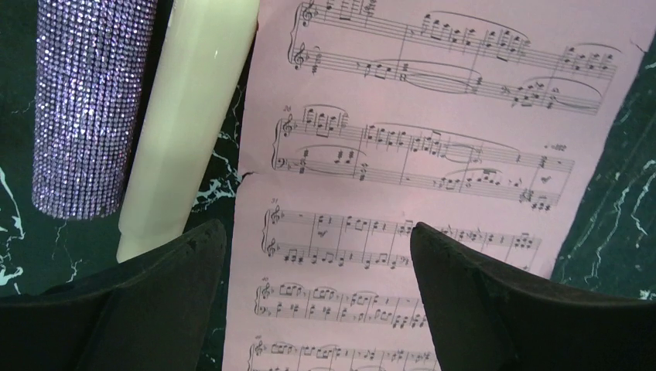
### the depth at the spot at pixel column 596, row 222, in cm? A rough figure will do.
That's 21 centimeters.

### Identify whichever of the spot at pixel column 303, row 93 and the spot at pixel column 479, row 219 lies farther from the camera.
Looks like the spot at pixel column 479, row 219.

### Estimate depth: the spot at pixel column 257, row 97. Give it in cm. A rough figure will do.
The camera is 17 centimeters from the spot at pixel column 257, row 97.

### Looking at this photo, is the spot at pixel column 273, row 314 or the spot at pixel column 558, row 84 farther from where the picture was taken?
It's the spot at pixel column 273, row 314.

